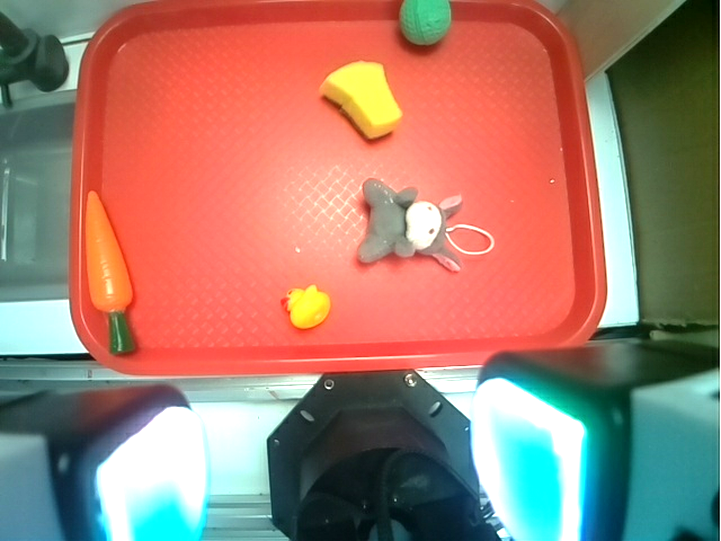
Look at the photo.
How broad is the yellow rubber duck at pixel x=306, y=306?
Just about 1.2 inches.
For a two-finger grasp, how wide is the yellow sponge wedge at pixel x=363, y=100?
I'd put it at 1.5 inches.
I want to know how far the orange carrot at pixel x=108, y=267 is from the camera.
Somewhere near 10.5 inches.
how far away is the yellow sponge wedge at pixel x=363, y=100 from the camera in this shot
About 10.6 inches from the camera.
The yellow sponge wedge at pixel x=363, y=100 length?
About 2.4 inches, I think.
